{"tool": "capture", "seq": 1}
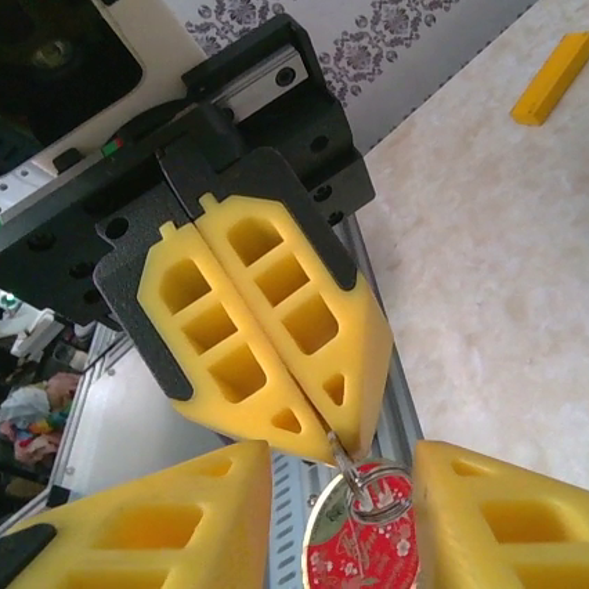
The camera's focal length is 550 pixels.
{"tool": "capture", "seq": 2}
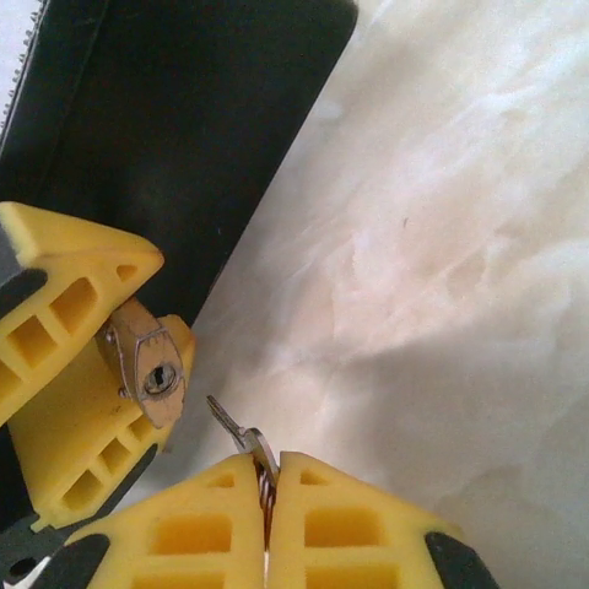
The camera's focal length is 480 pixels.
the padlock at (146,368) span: 0.03 meters
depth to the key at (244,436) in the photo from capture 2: 0.10 meters
